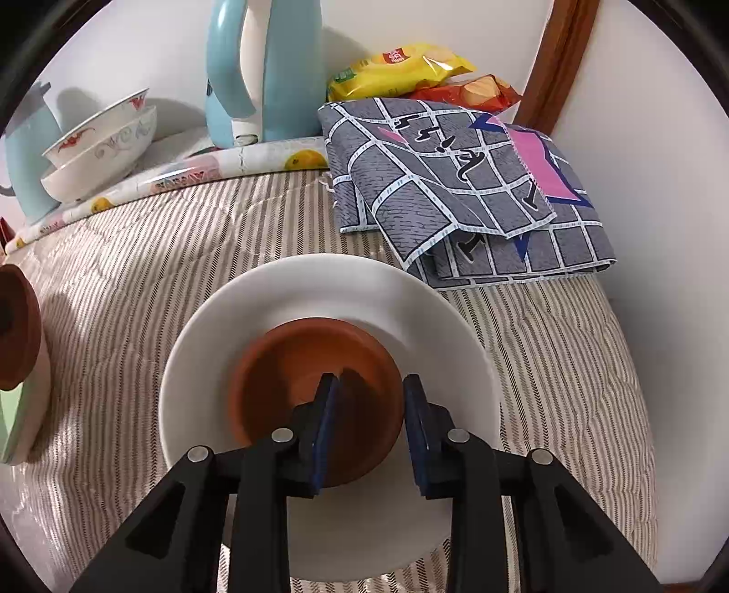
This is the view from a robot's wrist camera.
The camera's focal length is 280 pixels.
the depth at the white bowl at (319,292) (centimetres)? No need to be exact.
12 centimetres.
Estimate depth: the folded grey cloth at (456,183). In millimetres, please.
Estimated at 189 millimetres.
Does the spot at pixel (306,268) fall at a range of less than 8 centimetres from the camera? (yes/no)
No
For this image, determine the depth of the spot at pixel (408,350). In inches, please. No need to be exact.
Depth: 5 inches.
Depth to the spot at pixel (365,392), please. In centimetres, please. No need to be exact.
I'd estimate 11 centimetres.
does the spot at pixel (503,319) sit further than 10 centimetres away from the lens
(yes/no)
Yes
